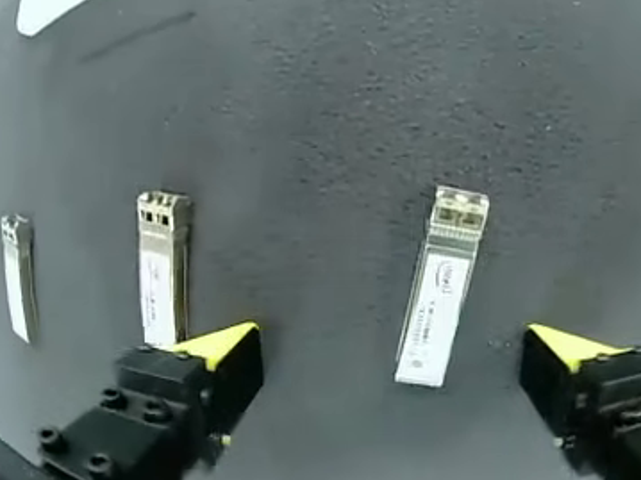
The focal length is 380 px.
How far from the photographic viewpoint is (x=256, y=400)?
0.394 ft

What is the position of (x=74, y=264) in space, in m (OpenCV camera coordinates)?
(-0.100, 0.013, 0.128)

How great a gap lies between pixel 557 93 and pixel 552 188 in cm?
2.9

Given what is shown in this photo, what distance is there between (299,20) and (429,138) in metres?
0.053

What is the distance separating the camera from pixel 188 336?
12.1cm

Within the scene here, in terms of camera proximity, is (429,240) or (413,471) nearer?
(429,240)

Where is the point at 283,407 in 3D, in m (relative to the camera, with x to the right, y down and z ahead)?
(-0.014, 0.057, 0.118)

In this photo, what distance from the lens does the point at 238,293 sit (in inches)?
4.50

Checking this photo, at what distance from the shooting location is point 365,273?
10.6 cm

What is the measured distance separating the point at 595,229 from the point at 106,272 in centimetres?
16.7

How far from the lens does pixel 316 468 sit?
0.395ft

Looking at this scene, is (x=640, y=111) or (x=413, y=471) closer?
(x=640, y=111)

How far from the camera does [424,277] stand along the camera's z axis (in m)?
0.096

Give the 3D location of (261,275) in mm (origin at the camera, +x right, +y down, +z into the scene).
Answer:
(-18, 11, 112)

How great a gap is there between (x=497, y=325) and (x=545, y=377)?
23 millimetres

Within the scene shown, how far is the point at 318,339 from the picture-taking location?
112mm

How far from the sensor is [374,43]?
0.096 m

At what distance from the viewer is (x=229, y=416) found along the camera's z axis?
8.8 cm

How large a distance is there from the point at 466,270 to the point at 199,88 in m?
0.096

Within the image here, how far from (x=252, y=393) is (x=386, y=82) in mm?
99
